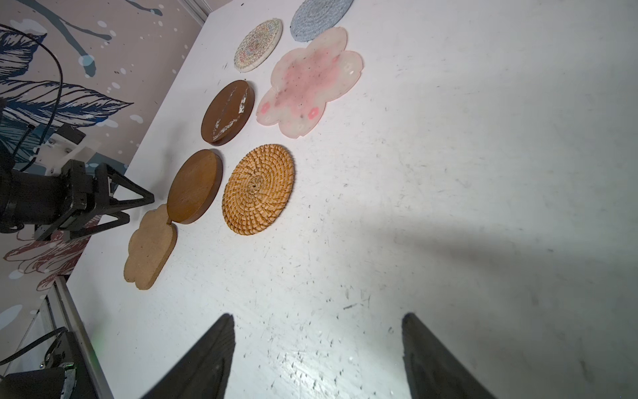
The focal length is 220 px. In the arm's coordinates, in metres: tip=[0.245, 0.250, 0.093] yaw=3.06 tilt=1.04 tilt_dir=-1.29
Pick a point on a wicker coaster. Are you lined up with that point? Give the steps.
Wicker coaster: pixel (258, 189)
Going straight down, the gripper lands at: (375, 320)
Error right in the image ≈ -0.120 m
Error up in the image ≈ 0.128 m
Image right, in the arm's axes = (cos(yaw), sin(yaw)) = (cos(3.06), sin(3.06)) = (-0.997, 0.082)
Image up, in the arm's axes = (-sin(yaw), cos(yaw)) = (-0.082, -0.997)
Move = error right × image right + error up × image up = -0.120 × (-0.997, 0.082) + 0.128 × (-0.082, -0.997) = (0.109, -0.137) m
Target = tip + move = (0.245, 0.250) + (0.109, -0.137) = (0.354, 0.113) m
Distance to move = √(0.109² + (-0.137)²) = 0.175 m
Lined up (within 0.02 m)? 0.175 ≥ 0.02, so no
